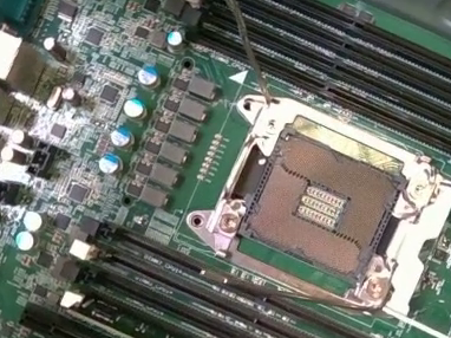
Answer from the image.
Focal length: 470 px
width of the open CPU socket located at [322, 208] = 8.7 cm
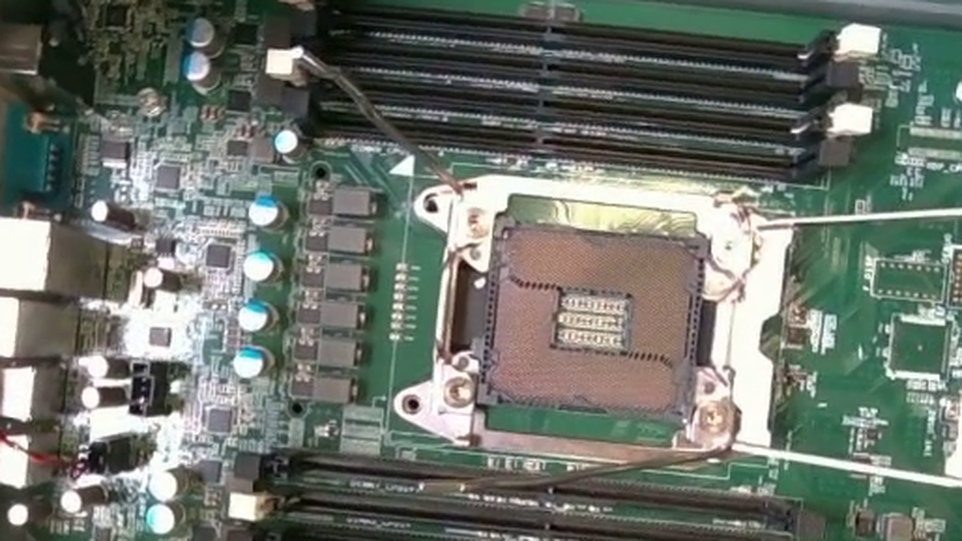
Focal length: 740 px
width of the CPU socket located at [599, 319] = 5.8 cm
